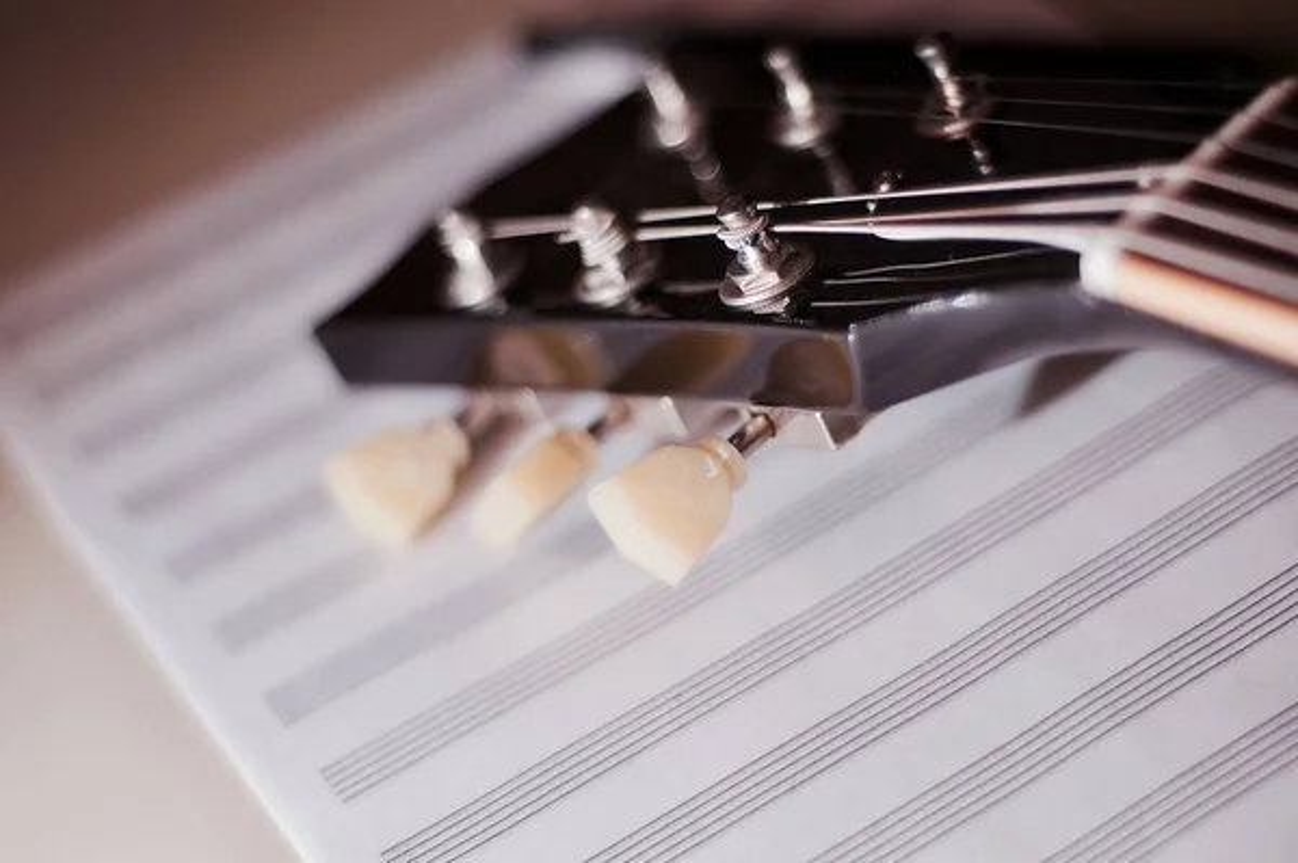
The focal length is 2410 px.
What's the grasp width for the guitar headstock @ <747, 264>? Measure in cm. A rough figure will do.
7

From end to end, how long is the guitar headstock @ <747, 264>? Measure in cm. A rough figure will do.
17

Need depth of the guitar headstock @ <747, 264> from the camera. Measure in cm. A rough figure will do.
38

